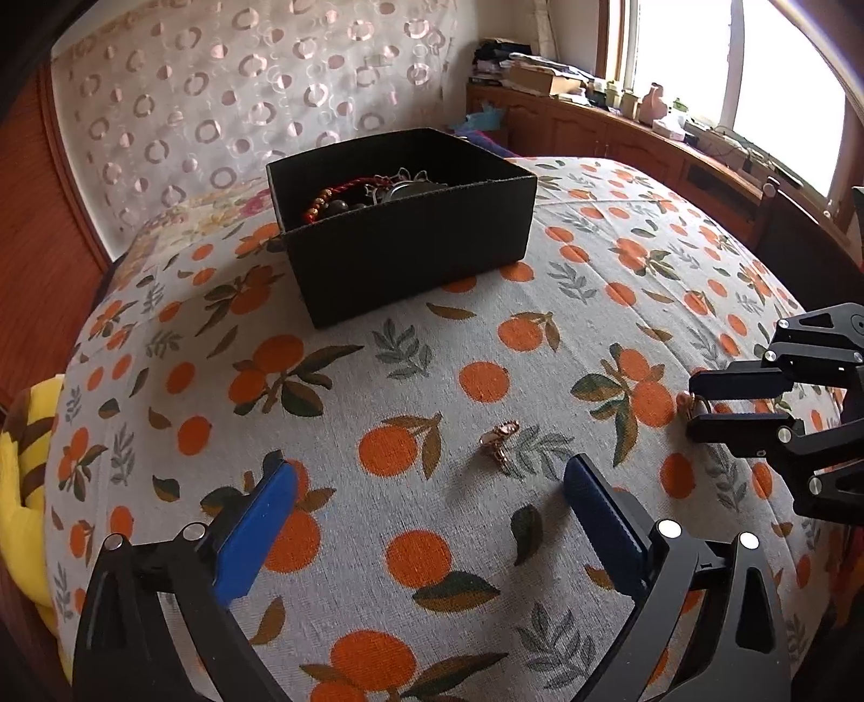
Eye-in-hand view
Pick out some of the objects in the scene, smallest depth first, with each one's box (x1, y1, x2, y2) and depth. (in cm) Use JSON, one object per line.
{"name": "small copper jewelry piece", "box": [479, 420, 519, 474], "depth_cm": 11.5}
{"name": "black open box", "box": [267, 129, 537, 328], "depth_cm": 13.8}
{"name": "red beaded bracelet", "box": [303, 176, 392, 224], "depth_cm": 17.5}
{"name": "wooden cabinet", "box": [603, 125, 684, 188], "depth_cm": 89.2}
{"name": "wooden cabinet", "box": [551, 113, 607, 157], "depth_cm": 114.9}
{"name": "wooden cabinet", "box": [507, 101, 552, 156], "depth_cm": 138.8}
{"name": "wooden cabinet", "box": [467, 85, 512, 113], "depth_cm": 156.0}

